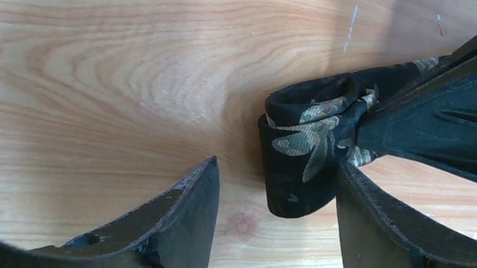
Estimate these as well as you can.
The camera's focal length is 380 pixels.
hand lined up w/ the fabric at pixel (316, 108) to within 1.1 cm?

no

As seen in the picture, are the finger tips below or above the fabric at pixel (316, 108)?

below

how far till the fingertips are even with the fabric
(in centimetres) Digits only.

1.6

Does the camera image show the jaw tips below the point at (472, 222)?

no

